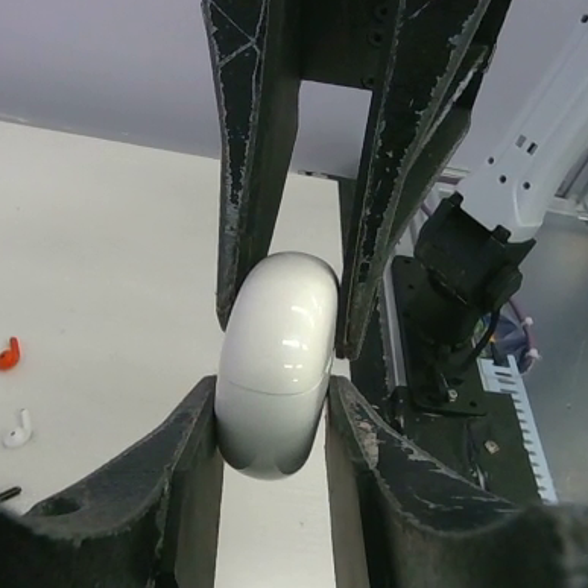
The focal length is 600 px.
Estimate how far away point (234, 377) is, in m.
0.110
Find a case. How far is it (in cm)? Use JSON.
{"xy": [277, 365], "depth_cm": 10.8}
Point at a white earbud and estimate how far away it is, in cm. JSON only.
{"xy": [17, 429], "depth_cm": 43.1}
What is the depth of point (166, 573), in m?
0.065
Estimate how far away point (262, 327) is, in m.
0.110
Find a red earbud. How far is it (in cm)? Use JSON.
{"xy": [8, 351], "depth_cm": 47.0}
